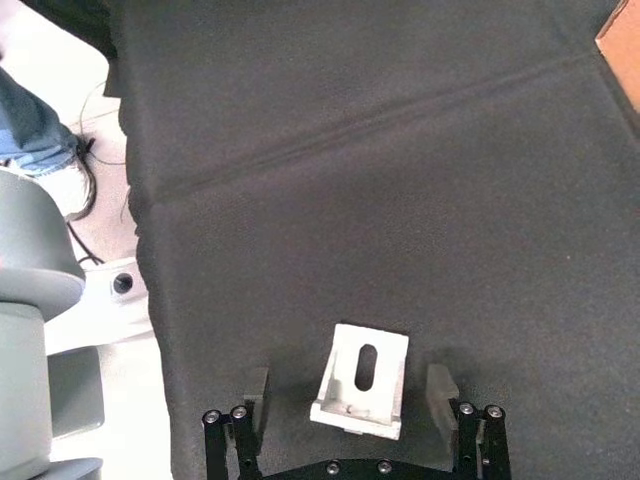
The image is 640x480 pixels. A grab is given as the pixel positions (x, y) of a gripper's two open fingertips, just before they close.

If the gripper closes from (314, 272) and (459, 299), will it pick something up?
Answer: No

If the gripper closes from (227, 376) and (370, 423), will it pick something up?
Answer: No

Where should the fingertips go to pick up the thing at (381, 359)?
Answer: [[304, 361], [427, 387]]

